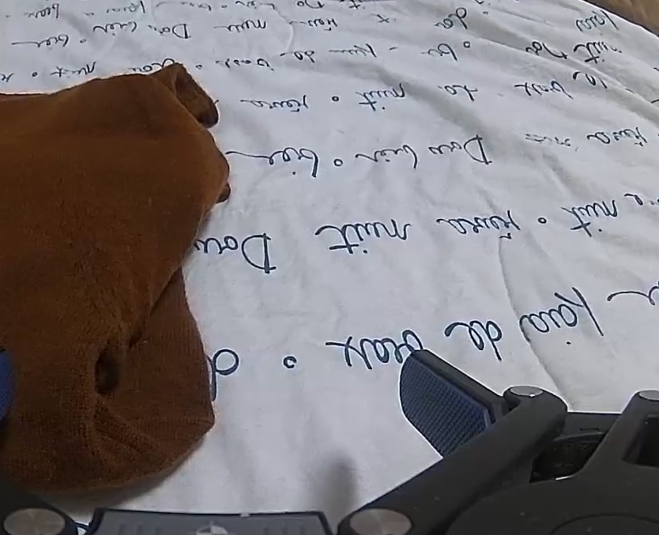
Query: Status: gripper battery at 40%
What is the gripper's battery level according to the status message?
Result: 40%
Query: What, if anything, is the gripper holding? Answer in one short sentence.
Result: The gripper doesn't appear to be holding anything.
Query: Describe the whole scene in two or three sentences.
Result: A brown piece of soft fabric, possibly clothing, lies on the left on top of a white sheet printed with dark handwriting-style words. The writing appears upside down from this view. Black parts of a gripper, one with a blue textured pad, show along the bottom edge.
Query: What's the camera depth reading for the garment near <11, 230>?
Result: 16.4 cm.
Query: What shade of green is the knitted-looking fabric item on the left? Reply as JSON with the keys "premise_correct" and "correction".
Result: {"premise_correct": false, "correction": "The fabric item on the left is brown, not green."}
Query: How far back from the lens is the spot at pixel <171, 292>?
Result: 18.4 cm.
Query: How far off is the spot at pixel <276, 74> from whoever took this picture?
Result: 34.6 cm.
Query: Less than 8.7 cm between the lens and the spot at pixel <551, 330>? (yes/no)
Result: No.
